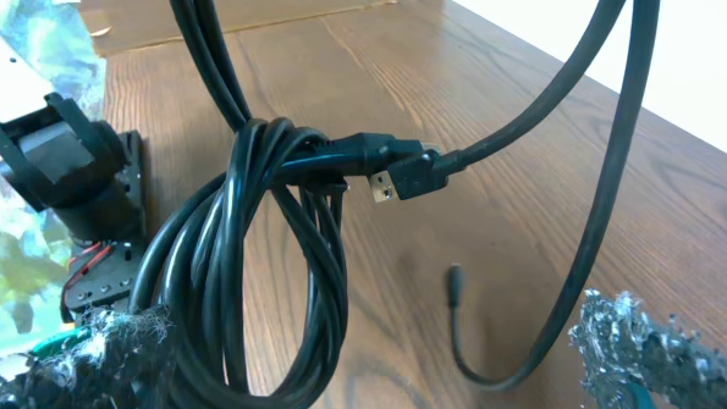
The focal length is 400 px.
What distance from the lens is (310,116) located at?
2.077ft

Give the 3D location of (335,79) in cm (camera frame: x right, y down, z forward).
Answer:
(-5.1, -22.5, 71.6)

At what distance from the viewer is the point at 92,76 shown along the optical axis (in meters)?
0.858

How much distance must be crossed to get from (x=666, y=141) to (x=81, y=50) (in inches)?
42.57

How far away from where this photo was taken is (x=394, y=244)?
444mm

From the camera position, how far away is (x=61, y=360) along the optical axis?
0.067 metres

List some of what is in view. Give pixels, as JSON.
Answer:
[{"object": "cables", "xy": [281, 231]}, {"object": "usb plug", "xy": [403, 182]}]

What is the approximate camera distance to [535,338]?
14.13 inches

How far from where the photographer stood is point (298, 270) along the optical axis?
424mm

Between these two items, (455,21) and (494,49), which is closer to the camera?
(494,49)

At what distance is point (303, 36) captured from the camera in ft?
2.834

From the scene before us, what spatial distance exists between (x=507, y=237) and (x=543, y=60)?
0.472 metres

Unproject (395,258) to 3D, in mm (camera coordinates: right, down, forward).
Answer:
(35, 58, 432)

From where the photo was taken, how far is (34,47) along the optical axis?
2.591ft

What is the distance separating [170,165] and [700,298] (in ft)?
2.122

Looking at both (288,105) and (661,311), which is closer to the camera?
(661,311)

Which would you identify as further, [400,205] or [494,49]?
[494,49]

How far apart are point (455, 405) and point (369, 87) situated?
20.81 inches
